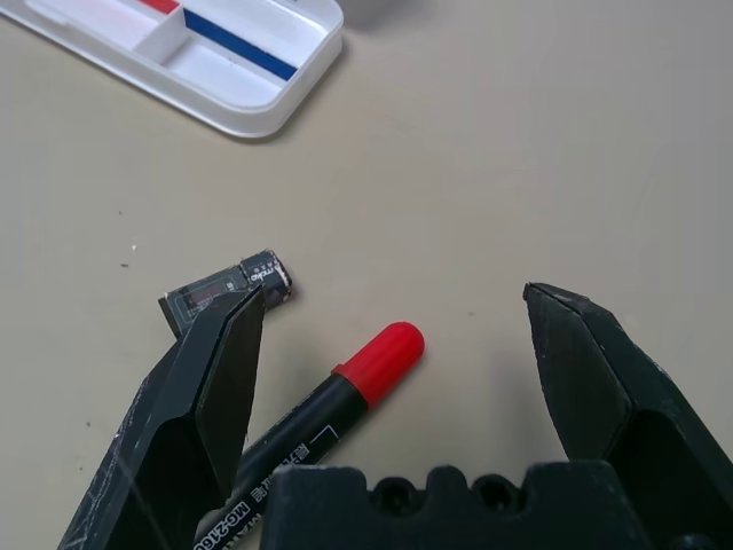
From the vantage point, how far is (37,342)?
0.15 meters

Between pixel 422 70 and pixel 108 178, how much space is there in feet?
0.51

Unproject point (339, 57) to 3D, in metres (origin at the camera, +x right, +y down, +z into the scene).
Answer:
(-0.010, -0.108, 0.224)

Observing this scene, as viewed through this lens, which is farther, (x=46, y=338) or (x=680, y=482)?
(x=46, y=338)

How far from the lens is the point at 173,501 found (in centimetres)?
7.7

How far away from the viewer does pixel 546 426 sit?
171 millimetres

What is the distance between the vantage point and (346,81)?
8.58 inches

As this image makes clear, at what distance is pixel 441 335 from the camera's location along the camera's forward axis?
178 millimetres

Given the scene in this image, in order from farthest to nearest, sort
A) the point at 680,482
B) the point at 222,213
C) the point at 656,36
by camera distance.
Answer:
1. the point at 656,36
2. the point at 222,213
3. the point at 680,482

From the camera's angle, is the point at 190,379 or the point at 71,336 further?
the point at 71,336

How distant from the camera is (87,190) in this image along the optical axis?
170 millimetres

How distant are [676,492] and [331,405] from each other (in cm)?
9.4

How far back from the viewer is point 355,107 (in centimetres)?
21.3

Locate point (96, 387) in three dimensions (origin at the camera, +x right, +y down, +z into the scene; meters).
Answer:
(-0.086, 0.037, 0.147)

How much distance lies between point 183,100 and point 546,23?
21.3 cm

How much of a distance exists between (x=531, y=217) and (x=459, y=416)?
0.10 metres

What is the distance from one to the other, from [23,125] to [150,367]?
0.11 meters

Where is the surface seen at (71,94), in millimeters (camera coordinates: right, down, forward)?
(-118, -74, 183)

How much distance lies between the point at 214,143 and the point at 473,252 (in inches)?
4.72

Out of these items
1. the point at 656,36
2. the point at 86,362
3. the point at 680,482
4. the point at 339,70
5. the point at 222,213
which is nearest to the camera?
the point at 680,482

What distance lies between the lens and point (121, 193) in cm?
17.3

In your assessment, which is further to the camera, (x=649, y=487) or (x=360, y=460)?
(x=360, y=460)

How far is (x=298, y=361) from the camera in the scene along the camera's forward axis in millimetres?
163
